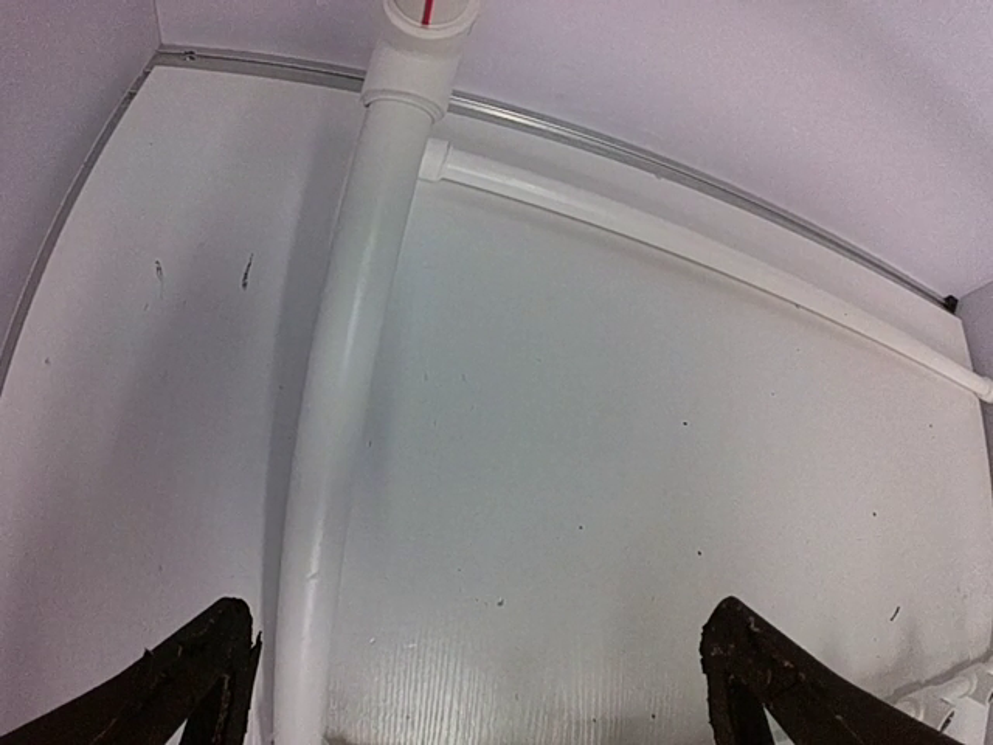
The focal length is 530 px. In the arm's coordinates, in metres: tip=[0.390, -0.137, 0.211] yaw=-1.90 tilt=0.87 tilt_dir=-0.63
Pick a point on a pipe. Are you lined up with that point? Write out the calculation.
Pipe: at (415, 76)
Spot straight below the gripper: (362, 581)
Error right in the picture ≈ -0.018 m, ignoring height (the point only appears right of the landing spot because of the viewpoint)
Error up in the picture ≈ 0.168 m
Picture right, in the arm's axes = (cos(yaw), sin(yaw)) = (cos(-1.90), sin(-1.90)) = (-0.323, -0.946)
Picture up, in the arm's axes = (-sin(yaw), cos(yaw)) = (0.946, -0.323)
Move = error right · picture right + error up · picture up = -0.018 · (-0.323, -0.946) + 0.168 · (0.946, -0.323) = (0.165, -0.037) m
Target = tip + move = (0.390, -0.137) + (0.165, -0.037) = (0.555, -0.174) m
Distance to move = √(0.165² + (-0.037)²) = 0.169 m
Lined up (within 0.02 m)? 0.169 ≥ 0.02, so no
